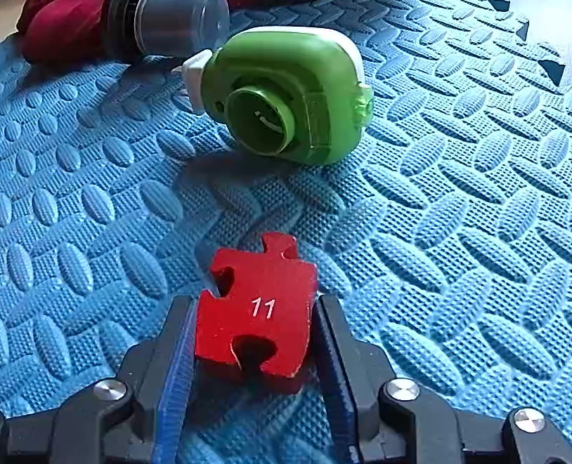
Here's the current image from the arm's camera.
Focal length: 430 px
Please report the distance between the lens and the spot at pixel (216,372). (in centimeters) Reply in plain English.
In camera coordinates, the spot at pixel (216,372) has a depth of 11.8 cm.
Please report the distance between the lens and the spot at pixel (321,250). (in centimeters) Reply in plain English.
In camera coordinates, the spot at pixel (321,250) has a depth of 15.1 cm.
Please report the distance between the lens and the spot at pixel (462,44). (in centimeters) Reply in plain English.
In camera coordinates, the spot at pixel (462,44) has a depth of 22.2 cm.
